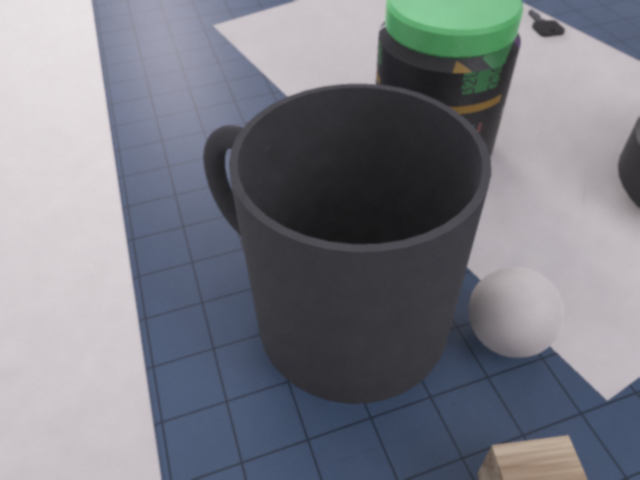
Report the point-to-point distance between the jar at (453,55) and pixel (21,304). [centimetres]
111.7 centimetres
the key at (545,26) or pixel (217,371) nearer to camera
pixel (217,371)
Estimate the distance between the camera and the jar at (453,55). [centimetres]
27.1 centimetres
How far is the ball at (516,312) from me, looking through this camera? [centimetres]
22.6 centimetres
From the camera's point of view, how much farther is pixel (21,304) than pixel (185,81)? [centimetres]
71.5 centimetres
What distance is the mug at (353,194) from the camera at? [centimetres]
26.8 centimetres
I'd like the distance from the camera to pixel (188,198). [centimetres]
32.9 centimetres
